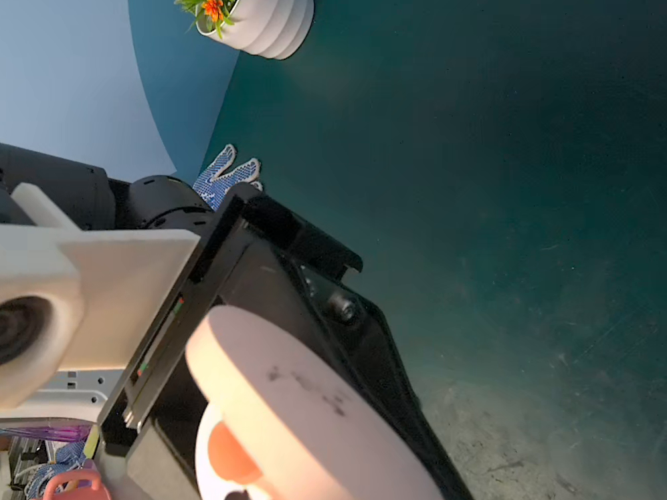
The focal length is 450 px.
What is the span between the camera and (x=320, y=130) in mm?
551

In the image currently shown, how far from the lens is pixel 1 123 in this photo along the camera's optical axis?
58.3cm

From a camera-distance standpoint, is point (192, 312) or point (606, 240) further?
point (606, 240)

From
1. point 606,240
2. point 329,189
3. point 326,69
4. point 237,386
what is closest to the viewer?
point 237,386

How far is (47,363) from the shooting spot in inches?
3.55

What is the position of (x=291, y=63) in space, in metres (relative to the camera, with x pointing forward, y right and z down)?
(0.615, -0.062, -0.239)

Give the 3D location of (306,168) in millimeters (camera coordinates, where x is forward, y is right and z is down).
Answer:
(554, -38, -94)

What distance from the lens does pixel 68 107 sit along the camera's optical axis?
62.8 cm

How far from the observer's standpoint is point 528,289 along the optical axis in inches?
14.14

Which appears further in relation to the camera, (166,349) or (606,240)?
(606,240)

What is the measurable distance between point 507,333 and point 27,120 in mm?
669

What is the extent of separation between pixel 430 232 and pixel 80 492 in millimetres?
708

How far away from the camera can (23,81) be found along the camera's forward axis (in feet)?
1.910

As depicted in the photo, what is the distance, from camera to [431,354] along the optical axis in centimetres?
39.9

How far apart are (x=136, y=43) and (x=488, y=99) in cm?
52.1

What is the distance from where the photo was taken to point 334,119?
21.07 inches

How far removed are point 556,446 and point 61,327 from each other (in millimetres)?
333
